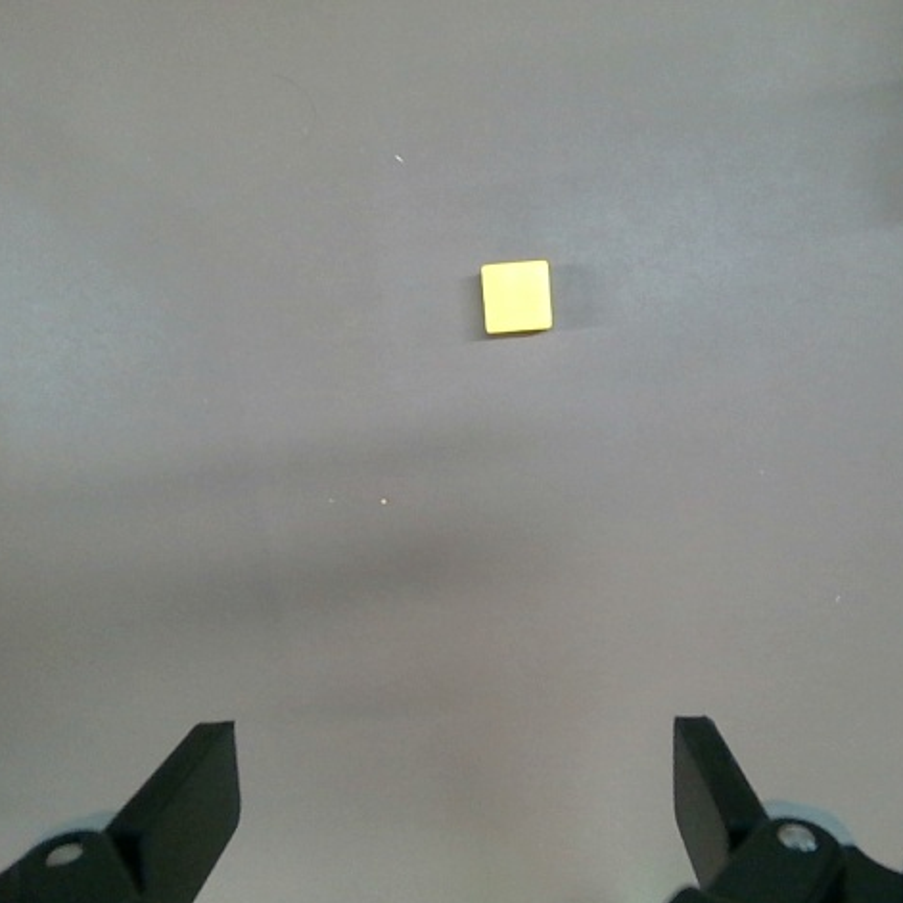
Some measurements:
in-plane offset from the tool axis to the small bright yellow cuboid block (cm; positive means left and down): (-2.2, -14.5)
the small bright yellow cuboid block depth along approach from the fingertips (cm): 40.7
